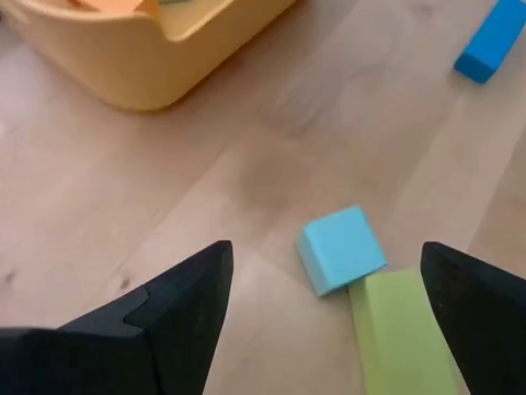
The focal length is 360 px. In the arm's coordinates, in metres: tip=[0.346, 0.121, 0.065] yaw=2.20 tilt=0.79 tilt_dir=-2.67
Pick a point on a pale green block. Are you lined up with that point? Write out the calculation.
Pale green block: pixel (404, 351)
Spot straight below the gripper: (293, 300)
Error right in the image ≈ 0.040 m
Error up in the image ≈ -0.024 m
Image right, in the arm's axes = (cos(yaw), sin(yaw)) = (cos(2.20), sin(2.20)) = (-0.589, 0.808)
Image up, in the arm's axes = (-sin(yaw), cos(yaw)) = (-0.808, -0.589)
Move = error right · image right + error up · image up = 0.040 · (-0.589, 0.808) + (-0.024) · (-0.808, -0.589) = (-0.004, 0.046) m
New position = tip + move = (0.346, 0.121) + (-0.004, 0.046) = (0.342, 0.167) m
Distance to move = √((-0.004)² + 0.046²) = 0.046 m
Lined up (within 0.02 m)? 0.046 ≥ 0.02, so no
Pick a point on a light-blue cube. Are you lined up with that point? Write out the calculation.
Light-blue cube: pixel (339, 247)
Spot straight below the gripper: (293, 300)
Error right in the image ≈ 0.015 m
Error up in the image ≈ 0.017 m
Image right, in the arm's axes = (cos(yaw), sin(yaw)) = (cos(2.20), sin(2.20)) = (-0.589, 0.808)
Image up, in the arm's axes = (-sin(yaw), cos(yaw)) = (-0.808, -0.589)
Move = error right · image right + error up · image up = 0.015 · (-0.589, 0.808) + 0.017 · (-0.808, -0.589) = (-0.023, 0.002) m
New position = tip + move = (0.346, 0.121) + (-0.023, 0.002) = (0.323, 0.123) m
Distance to move = √((-0.023)² + 0.002²) = 0.023 m
Lined up (within 0.02 m)? 0.023 ≥ 0.02, so no
